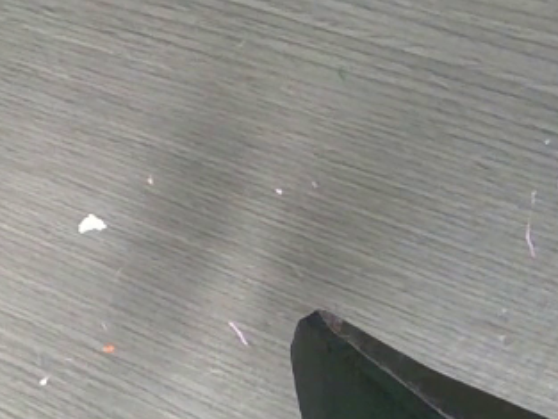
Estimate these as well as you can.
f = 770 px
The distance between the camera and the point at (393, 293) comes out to 0.266 m.
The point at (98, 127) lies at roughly 0.274 m from the camera.
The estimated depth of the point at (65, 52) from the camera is 0.274 m.
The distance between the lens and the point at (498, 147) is 0.262 m.
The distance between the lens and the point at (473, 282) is 0.264 m.
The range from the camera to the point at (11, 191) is 0.278 m.
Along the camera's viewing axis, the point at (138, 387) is 0.276 m out.
